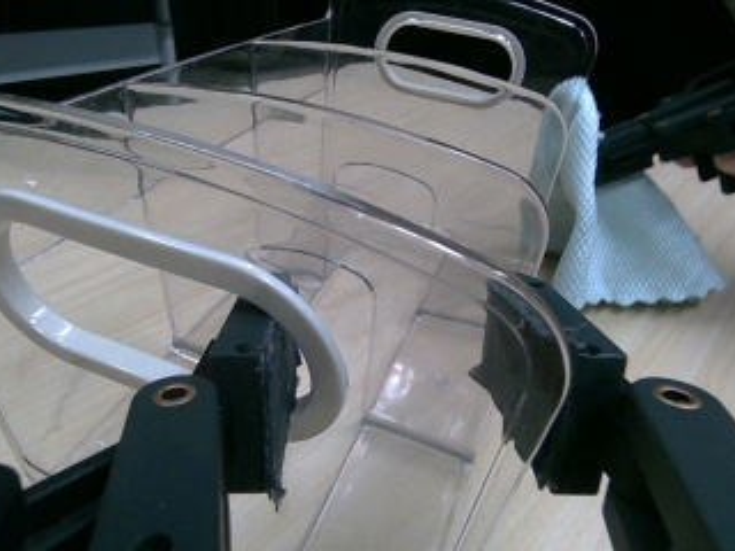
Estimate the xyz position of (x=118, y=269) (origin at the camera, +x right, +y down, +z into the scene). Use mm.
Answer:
(-144, -3, 281)

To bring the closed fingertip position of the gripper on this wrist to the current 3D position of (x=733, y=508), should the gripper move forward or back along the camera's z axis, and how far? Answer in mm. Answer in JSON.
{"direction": "back", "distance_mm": 63}

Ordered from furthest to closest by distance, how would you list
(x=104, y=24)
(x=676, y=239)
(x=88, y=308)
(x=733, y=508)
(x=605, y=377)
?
1. (x=104, y=24)
2. (x=676, y=239)
3. (x=88, y=308)
4. (x=605, y=377)
5. (x=733, y=508)

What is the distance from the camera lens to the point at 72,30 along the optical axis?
65.70 inches

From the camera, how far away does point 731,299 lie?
323mm

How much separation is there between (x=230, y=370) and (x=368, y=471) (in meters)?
0.14

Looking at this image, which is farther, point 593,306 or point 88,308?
point 593,306

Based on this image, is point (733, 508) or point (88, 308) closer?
point (733, 508)

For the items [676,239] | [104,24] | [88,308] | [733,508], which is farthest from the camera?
[104,24]

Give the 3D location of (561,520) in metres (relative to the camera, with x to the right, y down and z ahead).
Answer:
(0.074, 0.094, 0.192)

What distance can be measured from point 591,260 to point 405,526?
6.71 inches

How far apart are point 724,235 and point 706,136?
7.05 inches

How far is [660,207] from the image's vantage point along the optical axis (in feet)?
0.94

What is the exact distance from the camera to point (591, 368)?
0.07 metres

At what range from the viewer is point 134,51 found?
1804mm

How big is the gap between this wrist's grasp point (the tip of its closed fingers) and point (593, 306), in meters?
0.23

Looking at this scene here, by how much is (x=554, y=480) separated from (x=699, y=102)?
26.7cm

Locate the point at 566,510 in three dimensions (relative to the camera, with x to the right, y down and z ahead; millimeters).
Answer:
(77, 91, 195)

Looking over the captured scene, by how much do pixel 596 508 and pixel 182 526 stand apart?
196 mm

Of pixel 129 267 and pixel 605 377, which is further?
pixel 129 267

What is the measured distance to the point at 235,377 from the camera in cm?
7.2

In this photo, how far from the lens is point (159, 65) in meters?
1.88

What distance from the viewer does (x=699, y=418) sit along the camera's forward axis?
0.06 meters

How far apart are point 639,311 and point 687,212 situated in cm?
16.8

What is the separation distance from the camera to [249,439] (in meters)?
0.07

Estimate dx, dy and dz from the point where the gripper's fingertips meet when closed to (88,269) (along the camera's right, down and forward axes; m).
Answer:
(-0.165, -0.011, 0.165)

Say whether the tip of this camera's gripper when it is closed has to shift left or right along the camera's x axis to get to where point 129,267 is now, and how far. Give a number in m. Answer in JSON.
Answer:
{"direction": "left", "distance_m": 0.143}
